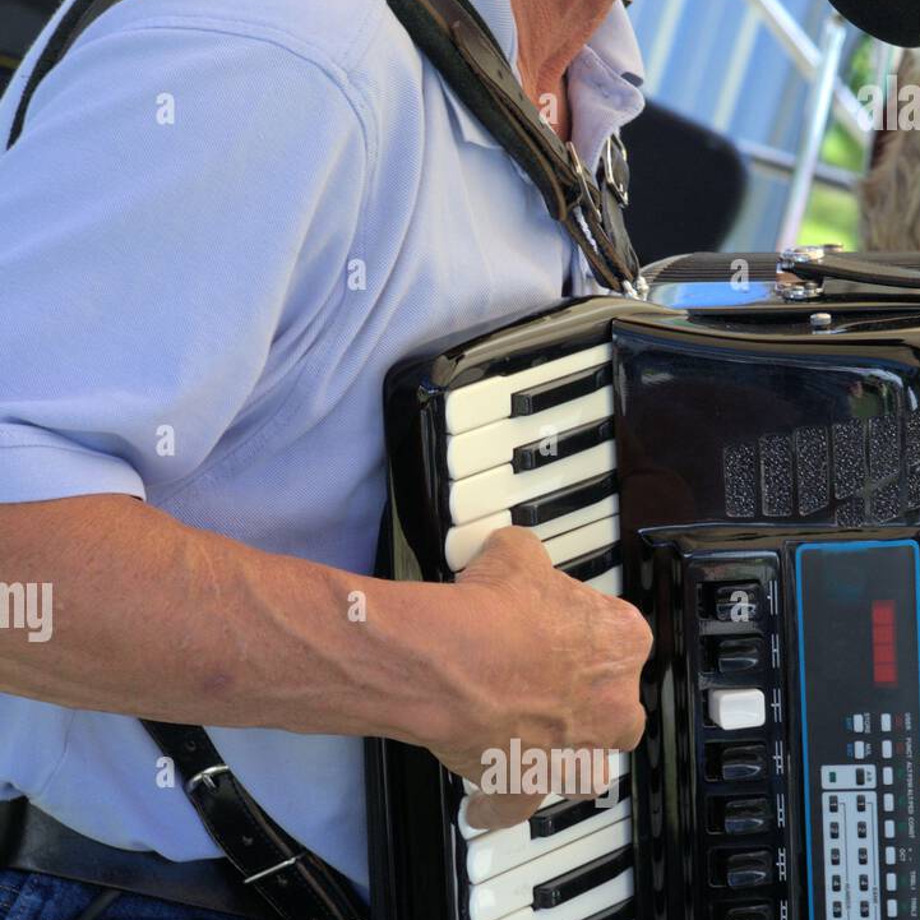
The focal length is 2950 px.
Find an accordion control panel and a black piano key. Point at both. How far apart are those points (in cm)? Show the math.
Accordion control panel: pixel (840, 845), depth ≈ 138.6 cm
Black piano key: pixel (565, 502), depth ≈ 133.2 cm
Offset across the image ≈ 20.2 cm
Depth offset = 138.6 - 133.2 = 5.4 cm
Total distance = √(offset across the image² + depth offset²) = √(20.2² + 5.4²) = 20.9 cm
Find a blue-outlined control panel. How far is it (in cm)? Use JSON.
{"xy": [867, 824], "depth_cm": 138.4}
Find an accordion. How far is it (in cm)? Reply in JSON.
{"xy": [752, 827], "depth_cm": 139.0}
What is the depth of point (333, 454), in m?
1.326
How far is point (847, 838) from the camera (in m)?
1.386
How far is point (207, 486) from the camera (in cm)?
131.7
